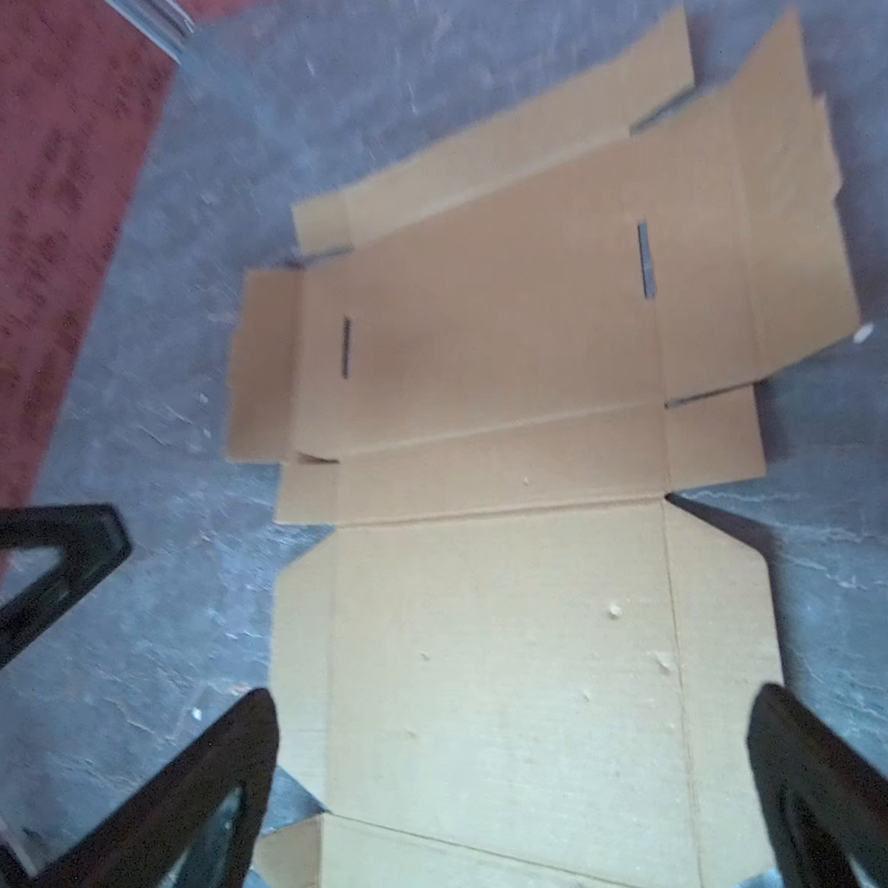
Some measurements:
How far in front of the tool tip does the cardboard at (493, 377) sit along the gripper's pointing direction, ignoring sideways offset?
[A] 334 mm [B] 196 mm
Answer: B
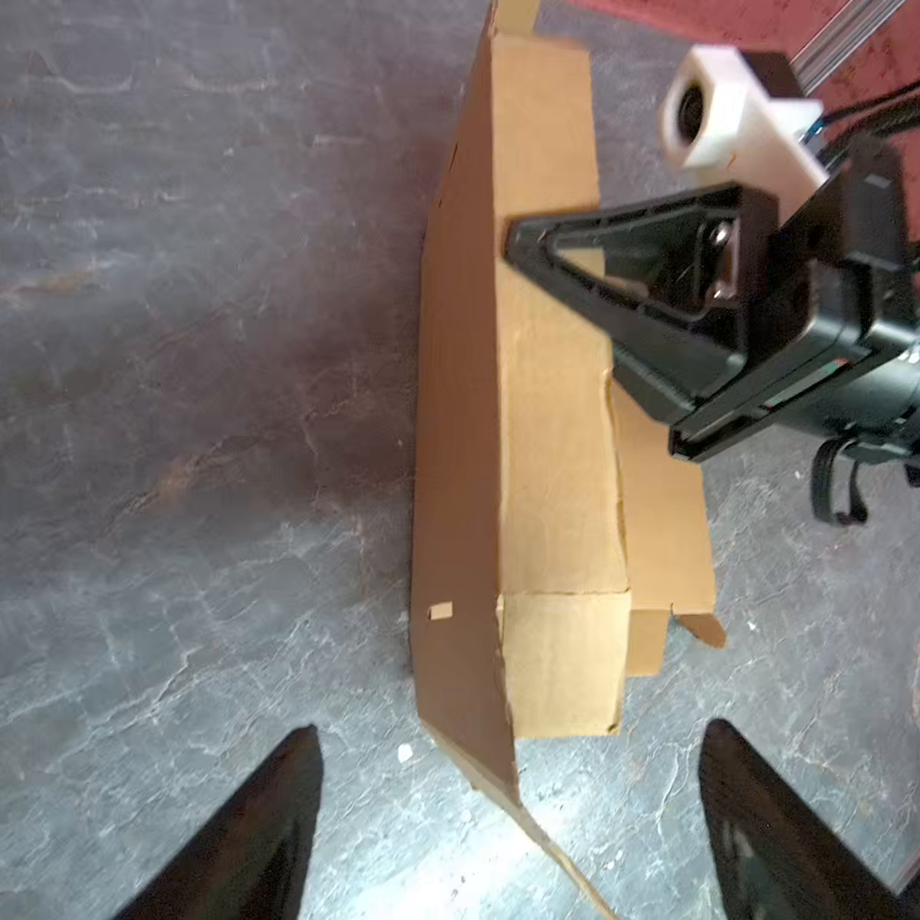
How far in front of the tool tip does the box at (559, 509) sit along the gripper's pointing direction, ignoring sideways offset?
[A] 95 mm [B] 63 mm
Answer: B
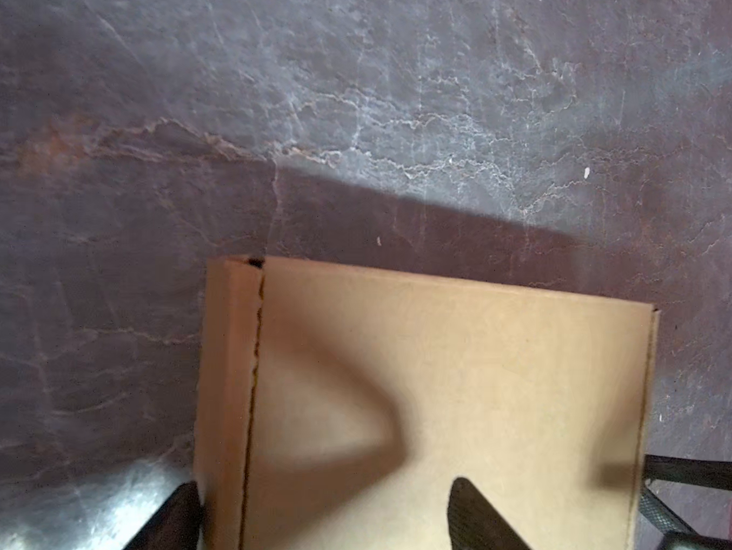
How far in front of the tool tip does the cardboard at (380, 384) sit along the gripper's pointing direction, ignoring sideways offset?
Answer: 16 mm.
